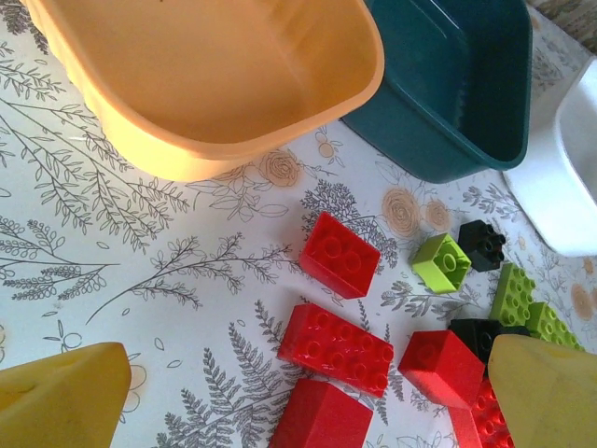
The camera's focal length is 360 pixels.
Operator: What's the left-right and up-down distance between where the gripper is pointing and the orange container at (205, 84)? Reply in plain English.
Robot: 6.1 cm to the left and 5.2 cm up, roughly.
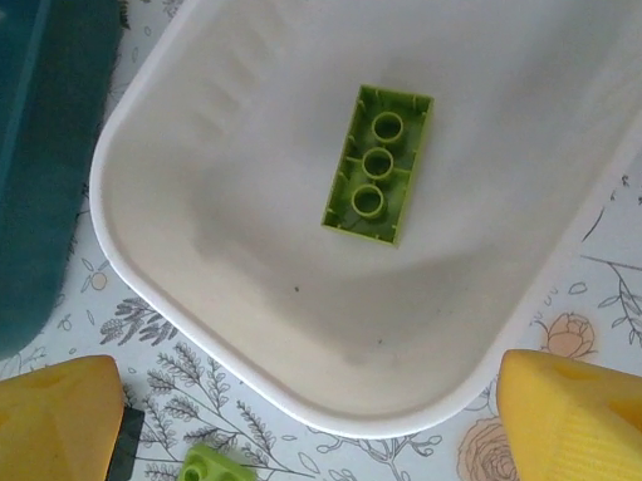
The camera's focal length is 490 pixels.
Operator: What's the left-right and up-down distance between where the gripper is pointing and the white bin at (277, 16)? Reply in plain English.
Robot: 1.3 cm to the left and 4.8 cm up, roughly.
